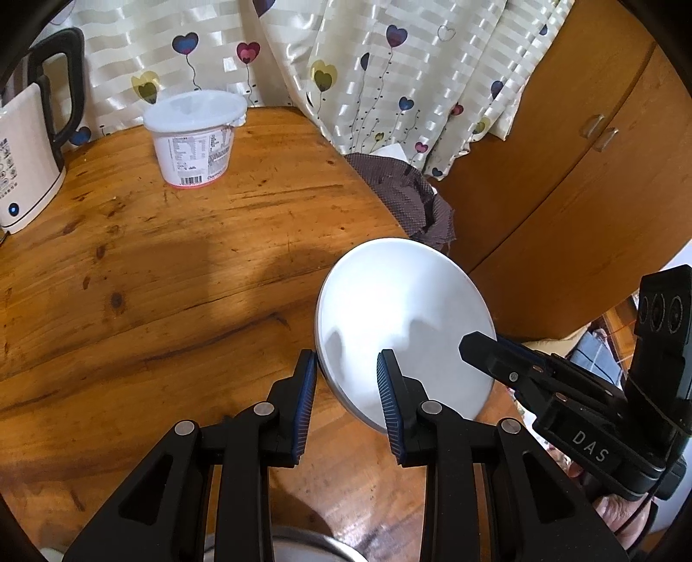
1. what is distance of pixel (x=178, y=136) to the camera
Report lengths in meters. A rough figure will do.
Somewhere near 0.19 m.
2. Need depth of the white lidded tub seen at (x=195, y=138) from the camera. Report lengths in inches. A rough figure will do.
The white lidded tub seen at (x=195, y=138) sits about 8 in away.
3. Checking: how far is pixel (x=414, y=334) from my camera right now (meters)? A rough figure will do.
Depth: 0.18 m.
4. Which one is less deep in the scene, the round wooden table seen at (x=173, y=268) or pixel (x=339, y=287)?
Pixel (x=339, y=287) is nearer the lens.
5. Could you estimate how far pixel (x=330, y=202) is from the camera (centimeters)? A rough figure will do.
31 cm.
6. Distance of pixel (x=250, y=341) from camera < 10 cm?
No.
